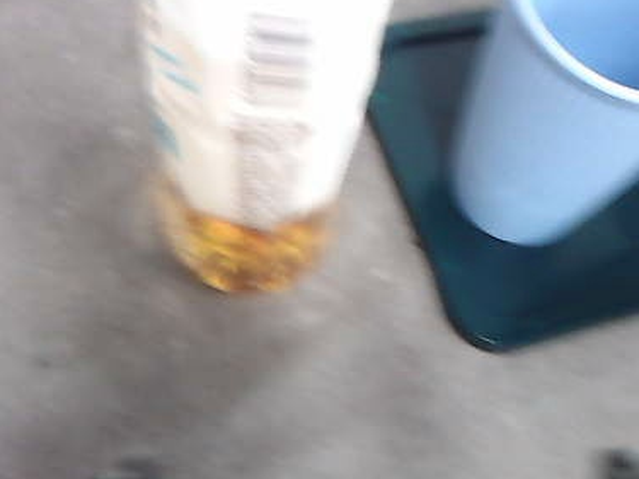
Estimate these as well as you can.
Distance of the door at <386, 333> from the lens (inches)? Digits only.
Not in this picture.
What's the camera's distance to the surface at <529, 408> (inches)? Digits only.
11.7
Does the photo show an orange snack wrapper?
No.
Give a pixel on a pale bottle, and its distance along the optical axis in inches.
<263, 53>, 7.8 in
